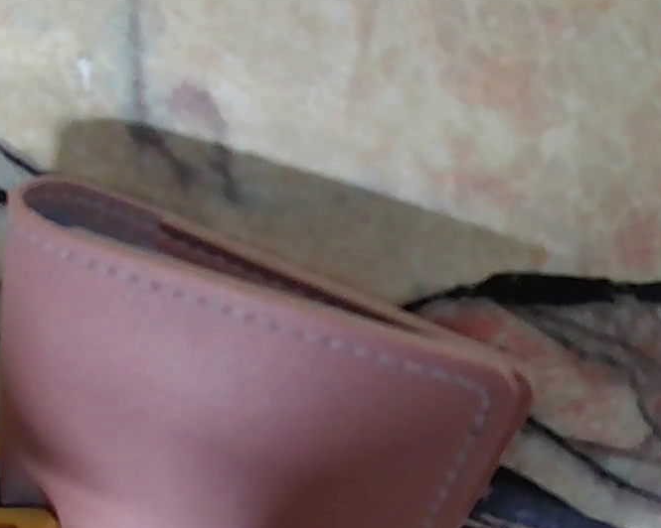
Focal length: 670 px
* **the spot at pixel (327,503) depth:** 0.085 m
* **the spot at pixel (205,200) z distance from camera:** 0.093 m
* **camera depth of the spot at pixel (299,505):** 0.086 m
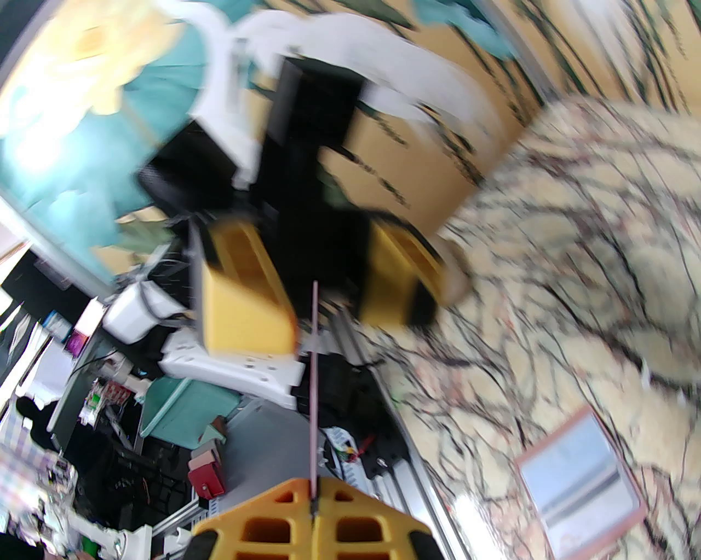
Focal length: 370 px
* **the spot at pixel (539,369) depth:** 0.364 m
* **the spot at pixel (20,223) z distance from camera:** 0.561 m
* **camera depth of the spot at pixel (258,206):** 0.192 m
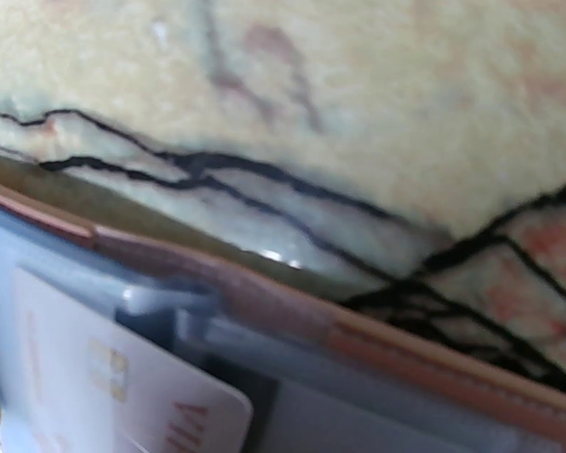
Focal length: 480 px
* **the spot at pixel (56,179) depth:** 0.089 m
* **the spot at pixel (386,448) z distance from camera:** 0.067 m
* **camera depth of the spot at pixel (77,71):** 0.079 m
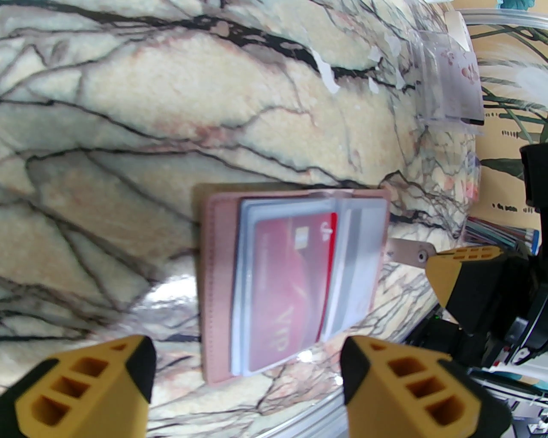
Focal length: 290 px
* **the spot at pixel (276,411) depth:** 0.178 m
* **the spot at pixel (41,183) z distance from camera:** 0.078 m
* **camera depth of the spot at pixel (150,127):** 0.100 m
